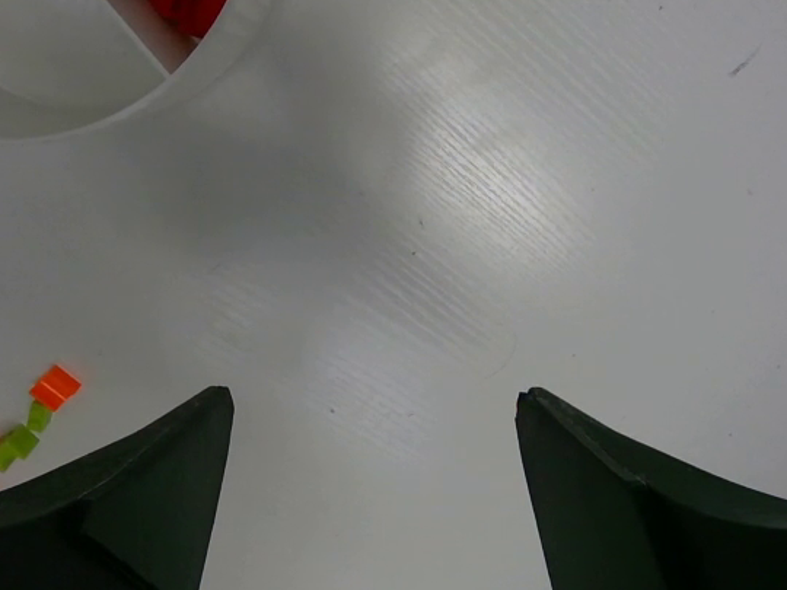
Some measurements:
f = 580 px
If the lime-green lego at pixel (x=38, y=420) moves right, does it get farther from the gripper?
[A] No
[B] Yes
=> A
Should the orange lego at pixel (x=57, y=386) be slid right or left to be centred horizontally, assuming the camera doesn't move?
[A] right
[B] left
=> A
